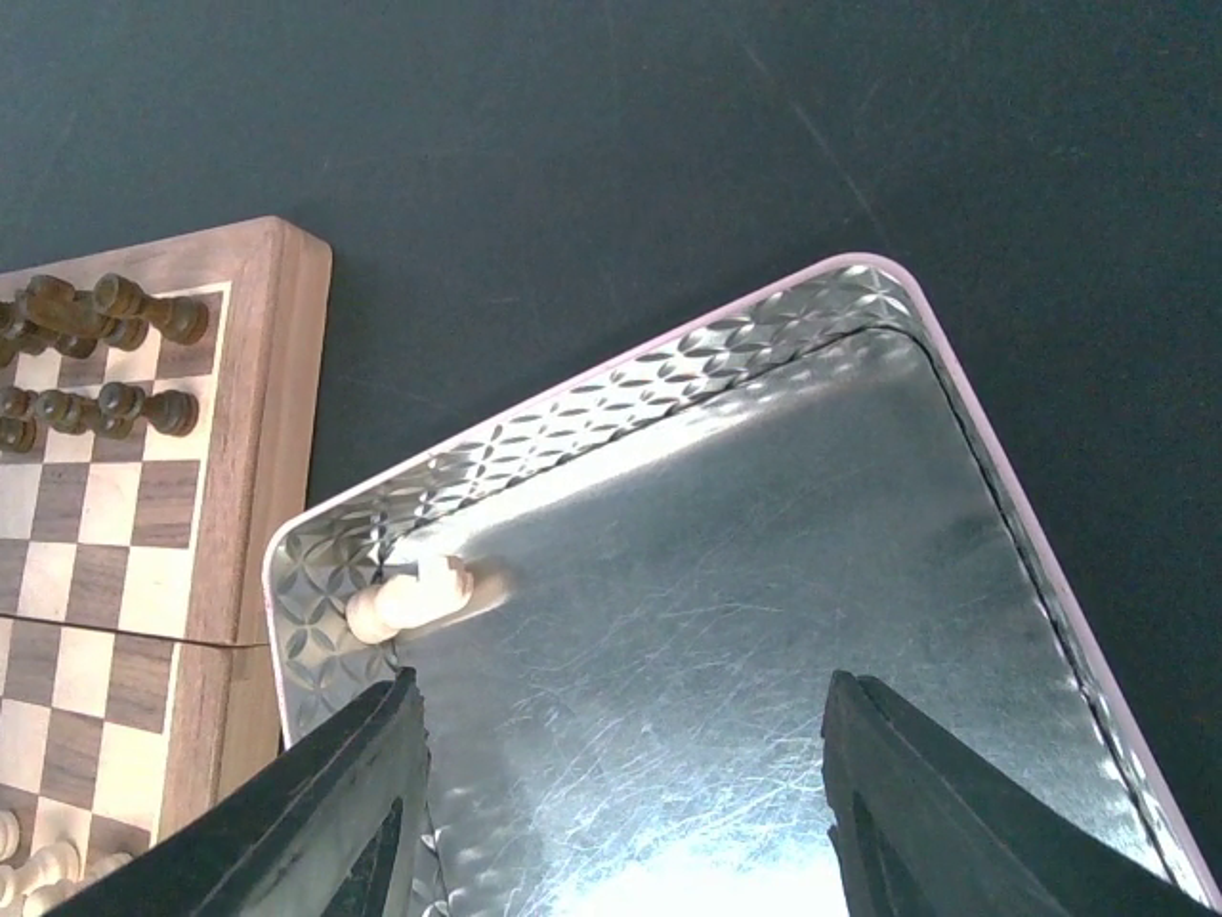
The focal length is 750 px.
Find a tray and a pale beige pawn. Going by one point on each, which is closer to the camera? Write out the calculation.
Tray: pixel (770, 501), depth ≈ 18.6 cm
Pale beige pawn: pixel (405, 602), depth ≈ 20.7 cm
Depths: 18.6 < 20.7
Answer: tray
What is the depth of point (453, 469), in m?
0.190
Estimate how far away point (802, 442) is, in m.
0.185
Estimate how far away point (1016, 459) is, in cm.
16.7
